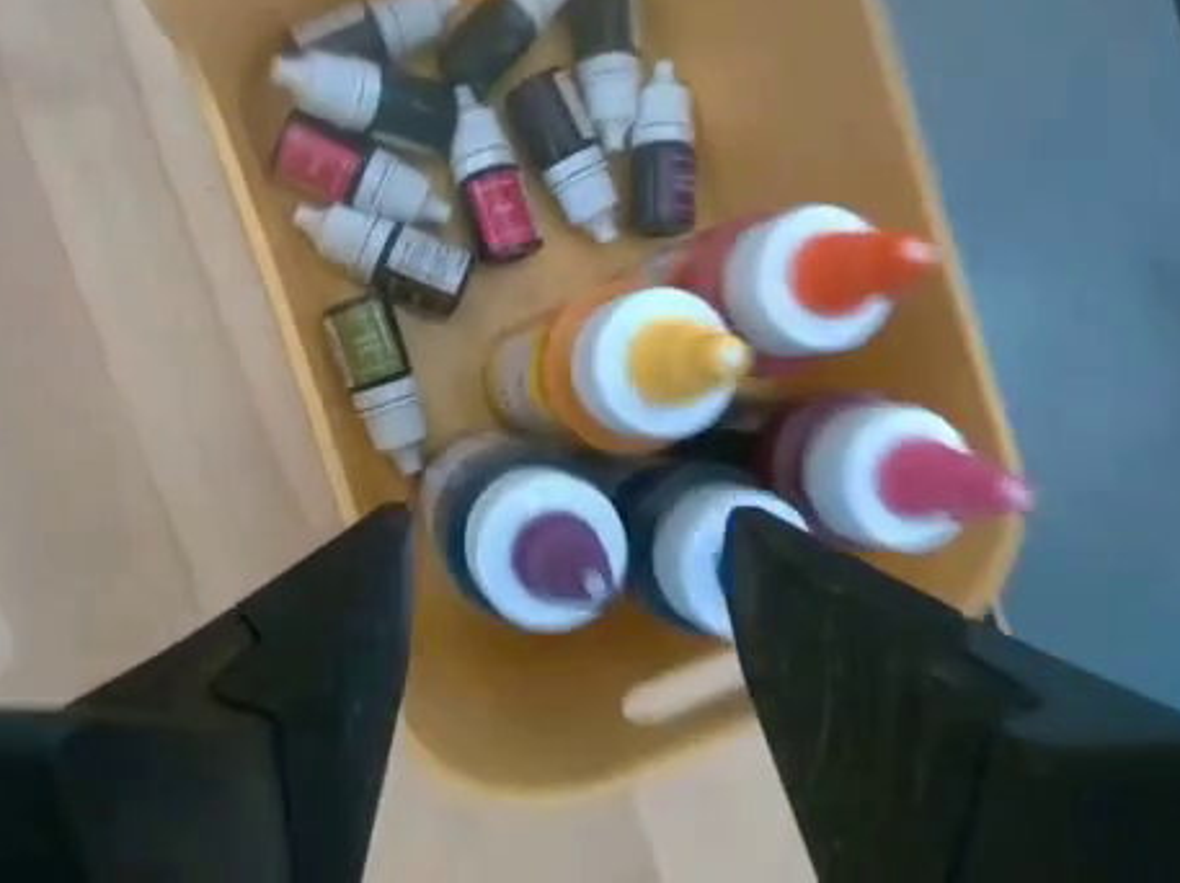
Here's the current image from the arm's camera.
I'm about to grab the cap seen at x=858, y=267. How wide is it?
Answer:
1.2cm.
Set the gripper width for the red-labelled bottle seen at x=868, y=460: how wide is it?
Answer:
2.8cm.
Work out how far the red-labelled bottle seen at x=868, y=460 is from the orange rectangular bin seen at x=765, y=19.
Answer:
11.6cm.
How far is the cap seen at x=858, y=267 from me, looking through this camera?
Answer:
14.3cm.
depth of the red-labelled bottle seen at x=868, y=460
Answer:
15.6cm.
